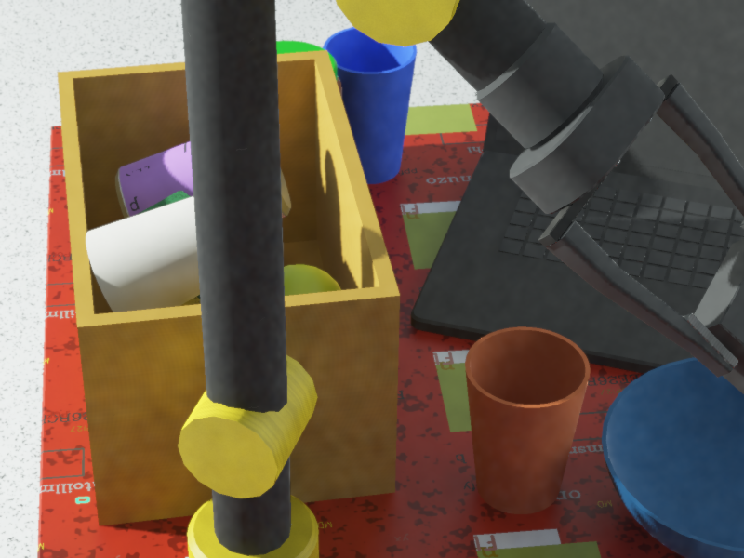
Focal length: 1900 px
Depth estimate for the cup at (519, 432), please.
4.0 feet

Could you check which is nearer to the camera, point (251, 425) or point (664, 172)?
Point (251, 425)

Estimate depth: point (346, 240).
4.4 feet

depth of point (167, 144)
4.7 feet

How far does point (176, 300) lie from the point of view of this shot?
4.0 feet

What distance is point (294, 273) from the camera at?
4.1 feet

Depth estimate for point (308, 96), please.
4.7 feet

